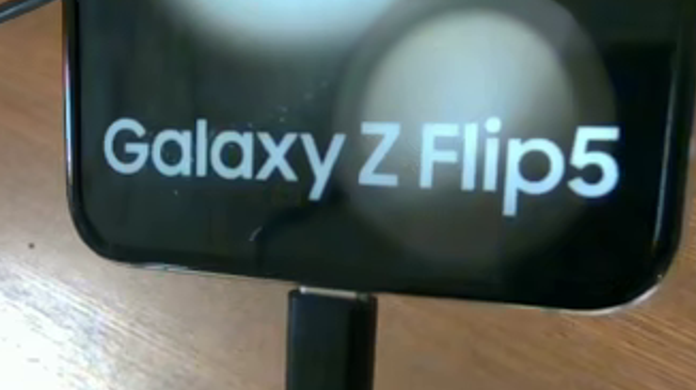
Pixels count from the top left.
Given the spot at (466, 325) and the spot at (308, 5), return the one farther from the camera. Reply in plain English.
Answer:
In this photo, of the spot at (466, 325) and the spot at (308, 5), the more distant one is the spot at (466, 325).
Checking: how far is the spot at (308, 5) from the spot at (77, 148)? Reply in plain English.
Answer:
From the spot at (308, 5) to the spot at (77, 148) it is 3.4 centimeters.
If I'm looking through this camera, how far away is the spot at (13, 128)? Reply in plain English.
Answer:
The camera's distance to the spot at (13, 128) comes out to 39.3 centimeters.
What's the depth of the spot at (353, 5) in this frame? Reply in plain English.
Answer:
The distance from the camera to the spot at (353, 5) is 7.6 centimeters.
what is distance of the spot at (77, 148) to the camera
Reply in plain English.
Answer:
In this image, the depth of the spot at (77, 148) is roughly 8.7 centimeters.
Assess if the spot at (509, 188) is at a larger distance from the camera than the spot at (223, 371). Write 1 for yes and 0 for no.
Answer:
0
